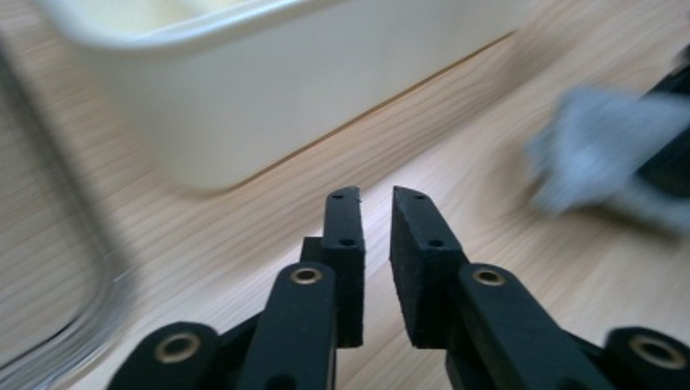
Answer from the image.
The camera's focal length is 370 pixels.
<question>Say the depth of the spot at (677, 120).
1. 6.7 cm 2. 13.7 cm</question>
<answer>2</answer>
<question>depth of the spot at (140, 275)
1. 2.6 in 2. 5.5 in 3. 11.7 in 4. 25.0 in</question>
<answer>2</answer>
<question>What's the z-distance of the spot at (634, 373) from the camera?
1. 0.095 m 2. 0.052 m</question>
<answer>2</answer>
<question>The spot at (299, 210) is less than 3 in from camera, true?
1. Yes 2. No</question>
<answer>2</answer>
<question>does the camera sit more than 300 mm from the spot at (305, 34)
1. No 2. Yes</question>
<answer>1</answer>
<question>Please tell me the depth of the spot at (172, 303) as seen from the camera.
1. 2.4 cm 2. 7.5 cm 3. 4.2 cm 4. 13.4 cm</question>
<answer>4</answer>
